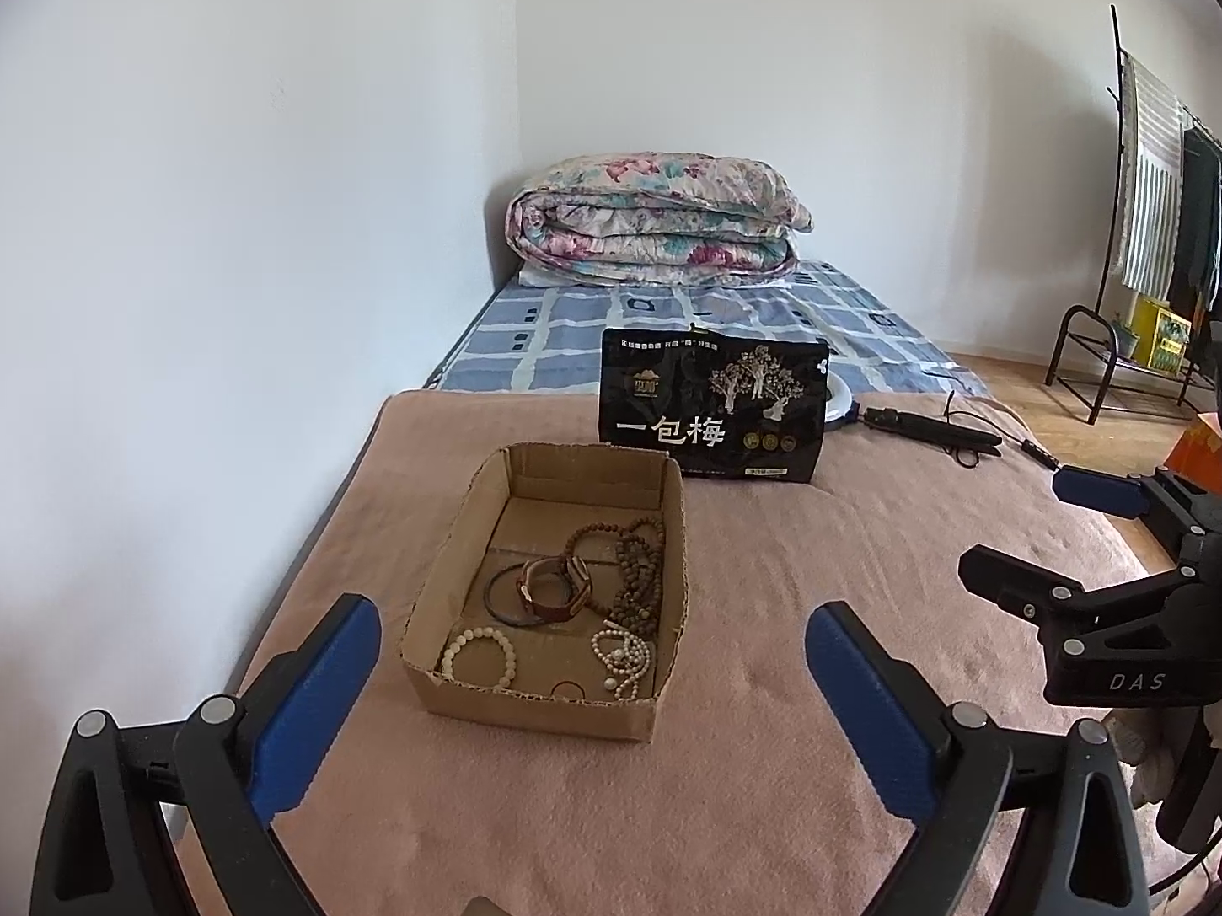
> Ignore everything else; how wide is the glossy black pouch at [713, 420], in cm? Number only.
14.8
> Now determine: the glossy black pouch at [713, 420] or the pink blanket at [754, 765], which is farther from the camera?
glossy black pouch
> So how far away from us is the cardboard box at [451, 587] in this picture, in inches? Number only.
15.0
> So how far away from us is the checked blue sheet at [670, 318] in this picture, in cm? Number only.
100.2
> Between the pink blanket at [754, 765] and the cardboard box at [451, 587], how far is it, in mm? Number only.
254
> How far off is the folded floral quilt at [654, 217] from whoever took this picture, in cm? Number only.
113.5
